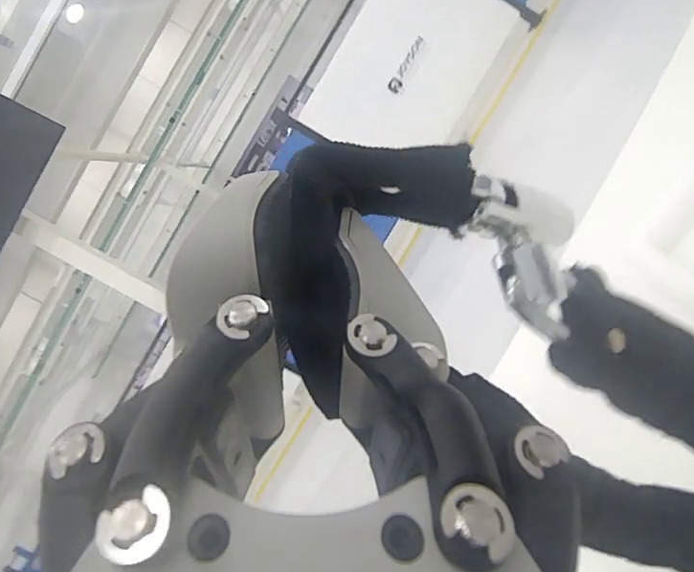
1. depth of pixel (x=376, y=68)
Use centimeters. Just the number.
283.8
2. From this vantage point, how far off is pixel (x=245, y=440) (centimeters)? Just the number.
9.8
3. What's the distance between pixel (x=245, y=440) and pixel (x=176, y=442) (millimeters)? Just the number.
27
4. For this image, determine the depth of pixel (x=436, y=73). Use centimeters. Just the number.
288.9
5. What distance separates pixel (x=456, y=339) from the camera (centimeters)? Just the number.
203.2
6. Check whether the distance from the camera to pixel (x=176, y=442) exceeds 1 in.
Yes
